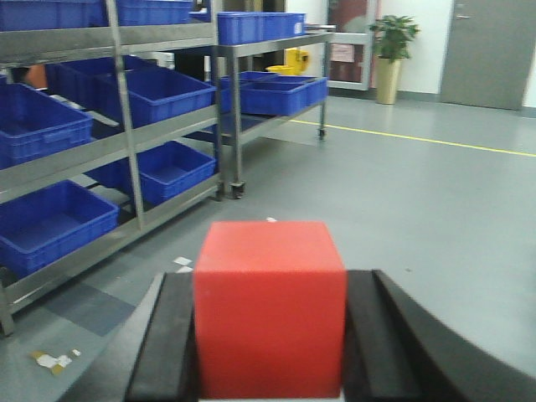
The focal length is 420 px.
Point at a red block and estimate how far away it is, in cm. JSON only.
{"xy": [270, 280], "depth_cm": 8.5}
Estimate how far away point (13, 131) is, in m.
1.674
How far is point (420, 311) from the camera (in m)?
0.091
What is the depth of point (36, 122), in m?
1.725
